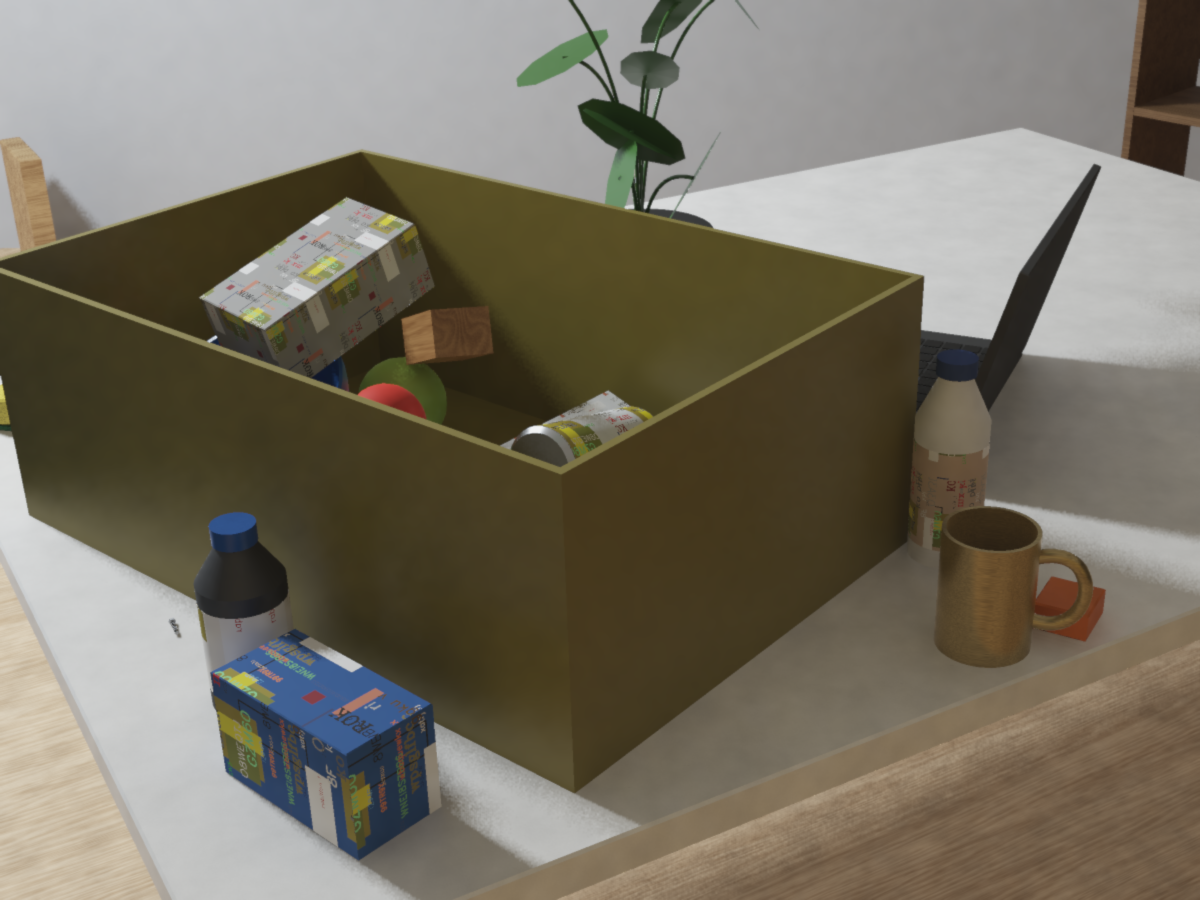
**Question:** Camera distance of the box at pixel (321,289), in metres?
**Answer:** 1.21

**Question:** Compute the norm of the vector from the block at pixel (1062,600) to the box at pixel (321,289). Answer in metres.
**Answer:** 0.58

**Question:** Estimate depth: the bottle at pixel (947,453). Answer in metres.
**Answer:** 1.19

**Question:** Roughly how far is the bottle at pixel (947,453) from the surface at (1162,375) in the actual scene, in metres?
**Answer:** 0.46

